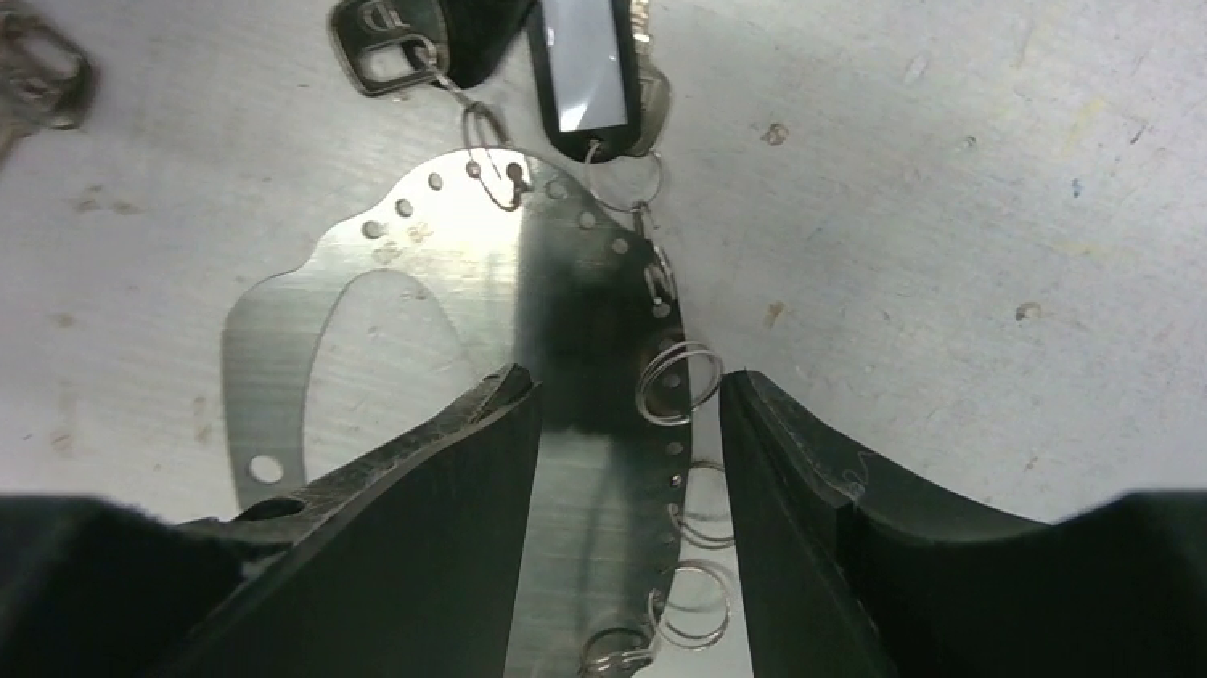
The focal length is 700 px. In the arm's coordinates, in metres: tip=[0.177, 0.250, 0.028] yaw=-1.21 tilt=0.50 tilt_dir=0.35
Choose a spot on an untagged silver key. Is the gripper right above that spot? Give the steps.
Untagged silver key: pixel (388, 23)
Spot straight below the gripper: (627, 333)
Offset right in the image ≈ -0.048 m
Offset up in the image ≈ 0.071 m
Image right, in the arm's axes = (cos(yaw), sin(yaw)) = (cos(-1.21), sin(-1.21)) = (0.353, -0.936)
Image up, in the arm's axes = (-sin(yaw), cos(yaw)) = (0.936, 0.353)
Move = offset right * image right + offset up * image up = -0.048 * (0.353, -0.936) + 0.071 * (0.936, 0.353) = (0.050, 0.070) m
Target = tip + move = (0.177, 0.250) + (0.050, 0.070) = (0.227, 0.320) m
Length of the move = sqrt(0.050^2 + 0.070^2) = 0.086 m
Lined up (within 0.02 m)? 0.086 >= 0.02, so no
